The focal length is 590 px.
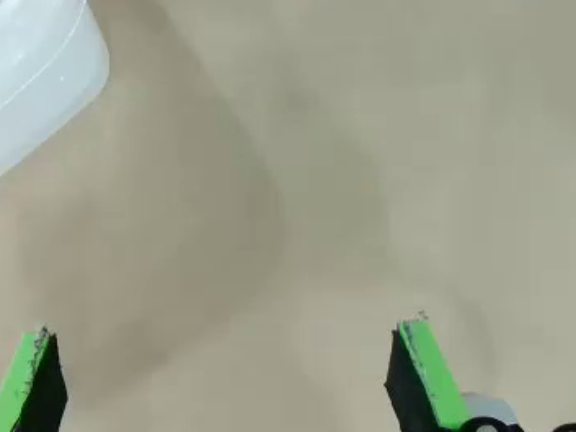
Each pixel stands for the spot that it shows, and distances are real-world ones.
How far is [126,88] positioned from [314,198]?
0.310 ft

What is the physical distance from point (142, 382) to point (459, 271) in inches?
5.56

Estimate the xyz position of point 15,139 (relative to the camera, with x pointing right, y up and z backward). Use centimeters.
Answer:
(-10.6, 2.9, -21.2)

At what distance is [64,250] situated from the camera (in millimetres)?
244

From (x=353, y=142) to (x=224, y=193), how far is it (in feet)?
0.190

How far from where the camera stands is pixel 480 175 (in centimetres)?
24.4

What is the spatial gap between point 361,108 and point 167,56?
0.087 meters

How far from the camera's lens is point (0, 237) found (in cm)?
24.4

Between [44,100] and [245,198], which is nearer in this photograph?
[44,100]

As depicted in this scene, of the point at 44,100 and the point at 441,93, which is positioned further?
the point at 441,93

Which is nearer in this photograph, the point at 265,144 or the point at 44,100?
the point at 44,100

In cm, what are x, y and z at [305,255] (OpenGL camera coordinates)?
(0.7, -1.6, -24.3)

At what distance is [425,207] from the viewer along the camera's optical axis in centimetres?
24.4

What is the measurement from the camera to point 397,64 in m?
0.247

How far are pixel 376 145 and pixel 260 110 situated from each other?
5.1cm

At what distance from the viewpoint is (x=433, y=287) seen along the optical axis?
242 millimetres

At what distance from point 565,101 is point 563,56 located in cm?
2.2

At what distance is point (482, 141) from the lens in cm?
24.5

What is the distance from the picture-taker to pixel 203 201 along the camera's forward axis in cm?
24.4

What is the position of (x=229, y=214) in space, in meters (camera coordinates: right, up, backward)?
(-0.024, 0.001, -0.244)

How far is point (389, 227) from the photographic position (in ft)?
0.798
